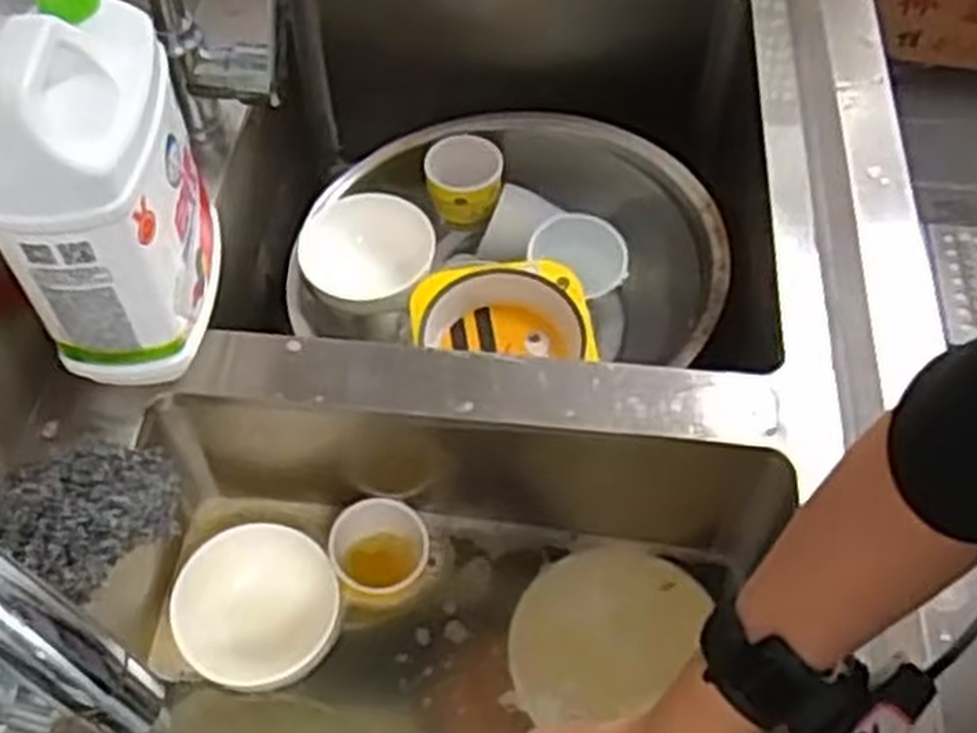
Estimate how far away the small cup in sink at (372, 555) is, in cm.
75.2
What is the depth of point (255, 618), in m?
0.701
